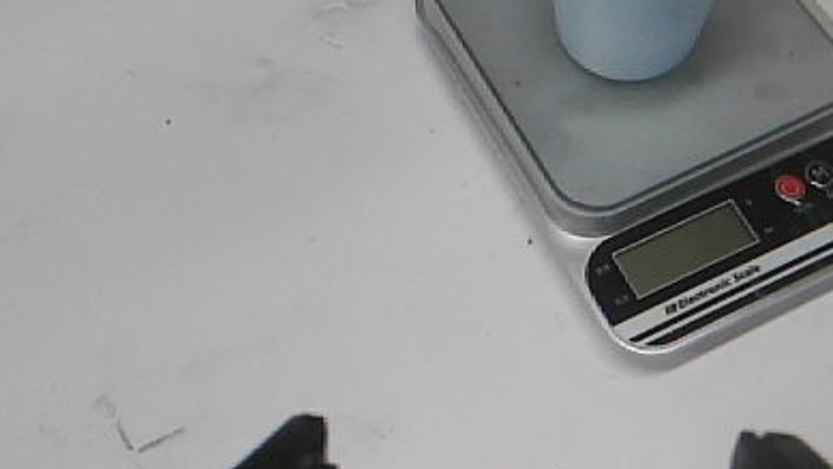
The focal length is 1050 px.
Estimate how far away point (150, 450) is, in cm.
38.1
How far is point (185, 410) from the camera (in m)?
0.388
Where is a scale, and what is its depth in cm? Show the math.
Location: (714, 191)
Endpoints: (523, 186), (822, 14)
Span in the image = √((822 - 523)² + (186 - 14)²) = 345 px
True span ≈ 14.5 cm
Depth = focal length × true span / span in the image = 1050 × 14.5 / 345 = 44.1 cm
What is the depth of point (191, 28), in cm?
47.2
